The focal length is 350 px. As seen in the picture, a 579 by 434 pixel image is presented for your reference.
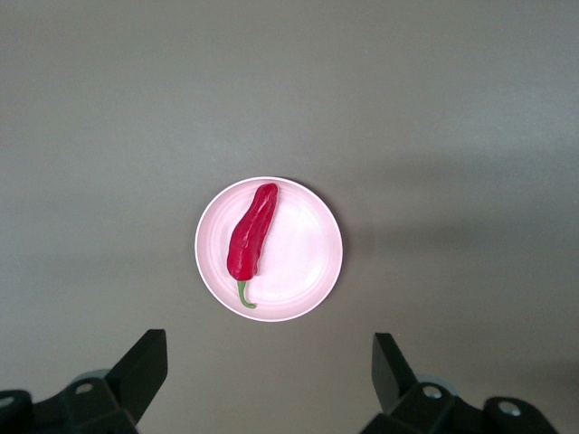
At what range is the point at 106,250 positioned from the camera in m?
0.517

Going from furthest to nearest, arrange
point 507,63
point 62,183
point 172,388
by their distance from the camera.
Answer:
point 172,388 → point 62,183 → point 507,63

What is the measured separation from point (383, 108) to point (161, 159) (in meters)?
0.305

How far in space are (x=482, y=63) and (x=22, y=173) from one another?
647mm

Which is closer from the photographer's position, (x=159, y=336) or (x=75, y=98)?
(x=159, y=336)

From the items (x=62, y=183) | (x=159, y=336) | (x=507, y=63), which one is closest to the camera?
(x=159, y=336)

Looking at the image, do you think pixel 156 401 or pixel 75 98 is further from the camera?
pixel 156 401

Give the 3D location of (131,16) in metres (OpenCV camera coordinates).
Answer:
(-0.212, -0.269, 0.458)

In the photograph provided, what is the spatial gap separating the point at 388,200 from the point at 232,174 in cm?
21.2

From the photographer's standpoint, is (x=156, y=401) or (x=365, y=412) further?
(x=156, y=401)

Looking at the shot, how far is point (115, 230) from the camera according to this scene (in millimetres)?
511

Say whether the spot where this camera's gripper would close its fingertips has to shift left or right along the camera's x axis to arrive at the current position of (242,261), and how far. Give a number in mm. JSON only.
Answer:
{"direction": "left", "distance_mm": 55}

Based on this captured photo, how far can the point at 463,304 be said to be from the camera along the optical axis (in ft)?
1.554

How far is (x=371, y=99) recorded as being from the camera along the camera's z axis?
1.457 ft

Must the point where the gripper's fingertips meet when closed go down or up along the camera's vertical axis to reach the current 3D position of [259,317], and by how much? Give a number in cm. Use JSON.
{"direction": "down", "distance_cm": 7.2}

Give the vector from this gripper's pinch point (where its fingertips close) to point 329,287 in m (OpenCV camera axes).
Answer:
(0.060, 0.027, 0.301)

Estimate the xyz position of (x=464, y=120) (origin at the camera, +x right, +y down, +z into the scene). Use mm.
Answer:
(216, -126, 436)

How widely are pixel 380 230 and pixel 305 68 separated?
0.232 m

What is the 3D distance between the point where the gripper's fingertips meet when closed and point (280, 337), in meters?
0.364

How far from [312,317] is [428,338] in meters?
0.164

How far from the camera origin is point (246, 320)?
0.512m

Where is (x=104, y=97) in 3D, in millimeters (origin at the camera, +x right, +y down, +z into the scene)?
(-259, -171, 480)

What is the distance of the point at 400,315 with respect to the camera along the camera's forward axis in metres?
0.486

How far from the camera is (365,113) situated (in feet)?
1.468

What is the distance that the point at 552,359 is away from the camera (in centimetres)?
47.3

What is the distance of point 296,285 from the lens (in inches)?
19.17

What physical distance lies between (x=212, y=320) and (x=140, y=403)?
40.6 cm
